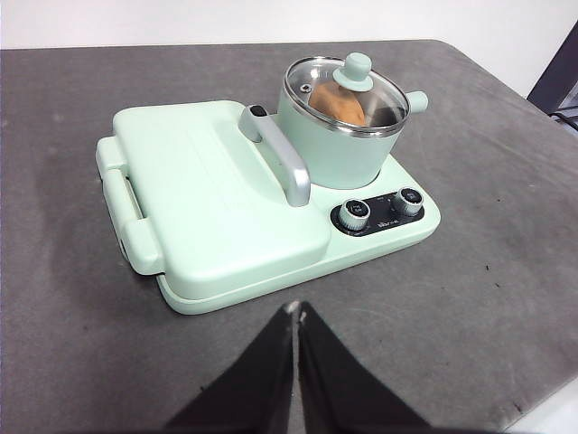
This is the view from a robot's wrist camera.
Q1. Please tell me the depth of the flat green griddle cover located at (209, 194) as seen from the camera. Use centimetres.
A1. Approximately 40.6 centimetres.

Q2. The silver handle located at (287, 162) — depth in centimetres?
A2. Approximately 40.9 centimetres.

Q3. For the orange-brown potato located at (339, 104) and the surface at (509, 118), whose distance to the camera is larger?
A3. The surface at (509, 118).

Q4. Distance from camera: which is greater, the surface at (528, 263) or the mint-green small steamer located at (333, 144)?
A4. The surface at (528, 263).

